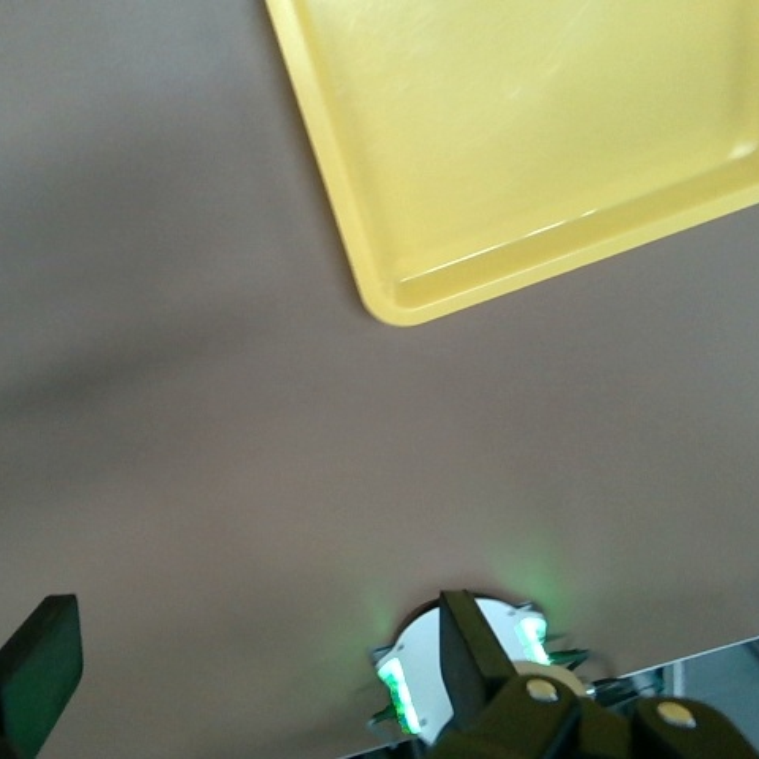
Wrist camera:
Input: How much must you move, and which ways, to put your fingers on the yellow tray near (506, 143), in inches?
Output: 6.1 inches to the right, 7.6 inches up and 10.9 inches forward, gripper frame.
